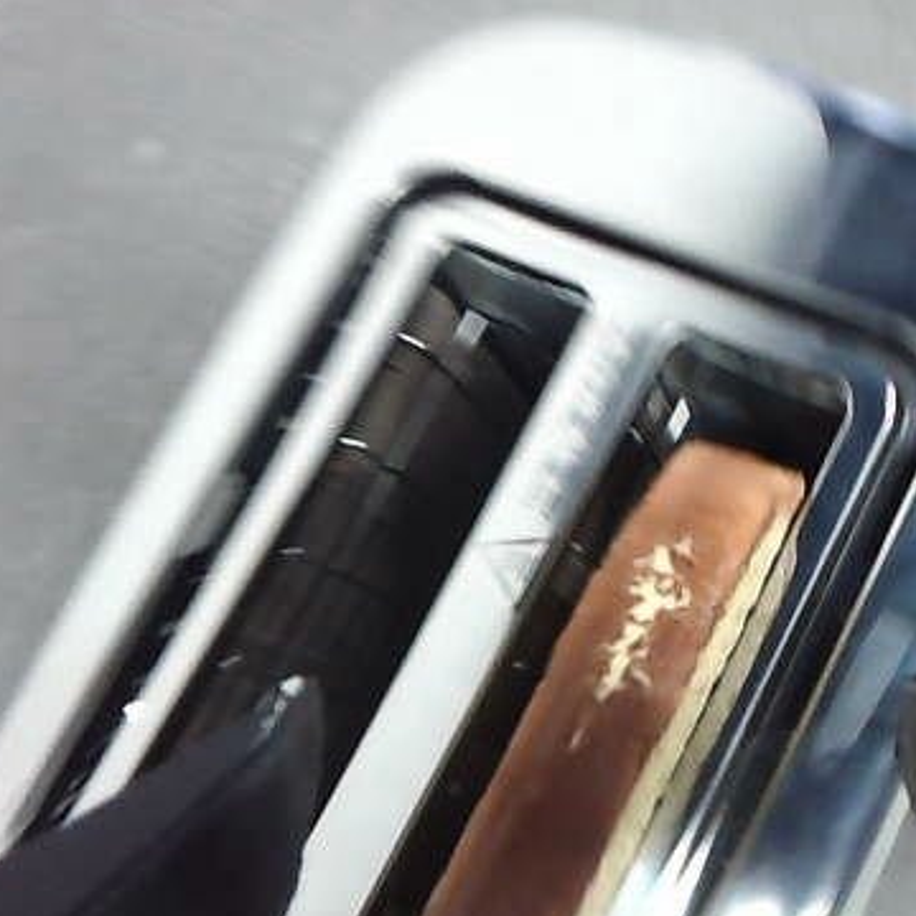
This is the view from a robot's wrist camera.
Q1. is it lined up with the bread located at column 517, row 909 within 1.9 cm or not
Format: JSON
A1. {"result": false}

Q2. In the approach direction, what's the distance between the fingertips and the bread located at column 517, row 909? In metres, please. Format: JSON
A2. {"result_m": 0.007}

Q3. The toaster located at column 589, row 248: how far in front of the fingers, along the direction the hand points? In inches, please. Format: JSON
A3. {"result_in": 4.5}

